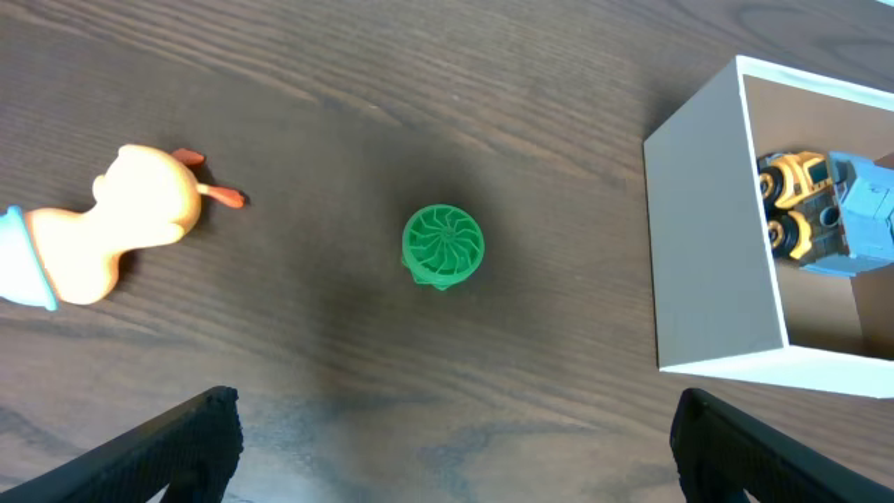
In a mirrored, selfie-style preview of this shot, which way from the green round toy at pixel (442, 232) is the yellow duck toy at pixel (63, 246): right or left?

right

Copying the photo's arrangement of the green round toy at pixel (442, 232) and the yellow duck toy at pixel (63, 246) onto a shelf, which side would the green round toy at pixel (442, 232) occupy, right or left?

right

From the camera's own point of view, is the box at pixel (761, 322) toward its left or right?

right

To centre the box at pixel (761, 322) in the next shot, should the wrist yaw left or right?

right

